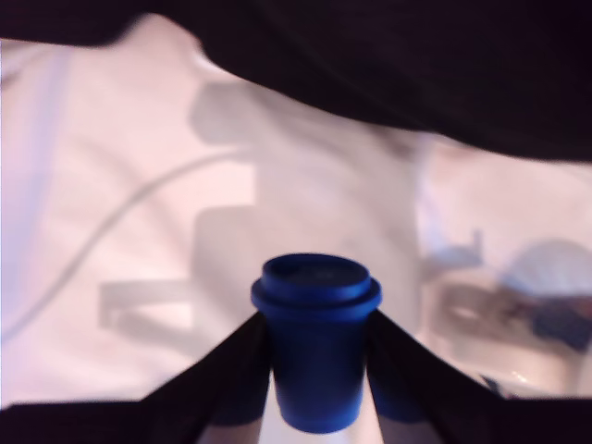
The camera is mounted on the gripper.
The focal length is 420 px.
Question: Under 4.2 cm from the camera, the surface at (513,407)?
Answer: no

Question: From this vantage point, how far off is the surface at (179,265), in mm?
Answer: 187 mm

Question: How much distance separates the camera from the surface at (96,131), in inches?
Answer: 7.3 in

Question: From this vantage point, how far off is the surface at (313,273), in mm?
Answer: 121 mm

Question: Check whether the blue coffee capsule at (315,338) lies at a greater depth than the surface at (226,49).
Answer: no

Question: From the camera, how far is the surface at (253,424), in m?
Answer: 0.105 m

